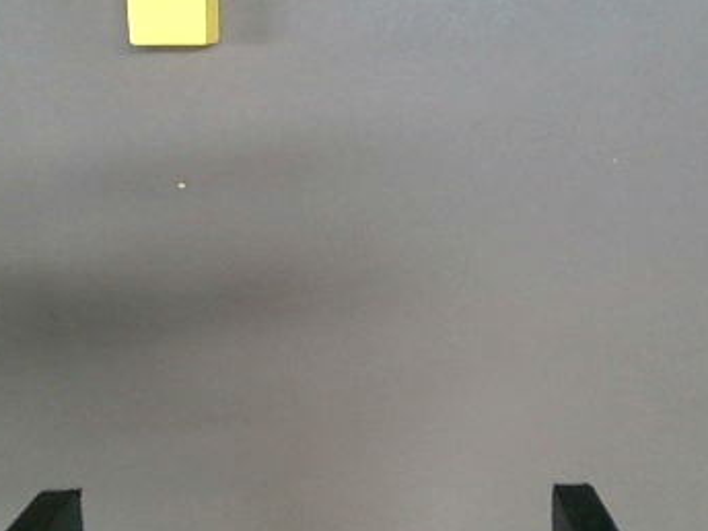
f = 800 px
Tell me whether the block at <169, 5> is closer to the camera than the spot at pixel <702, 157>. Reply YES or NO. YES
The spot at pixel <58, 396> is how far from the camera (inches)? Close to 24.8in.
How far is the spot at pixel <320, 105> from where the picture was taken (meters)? I'd estimate 0.559m.
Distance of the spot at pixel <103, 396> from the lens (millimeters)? Roughly 628mm from the viewpoint.
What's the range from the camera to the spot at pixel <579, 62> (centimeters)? Its depth is about 54.3cm.
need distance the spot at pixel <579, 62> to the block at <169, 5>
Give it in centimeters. I get 27.8cm.
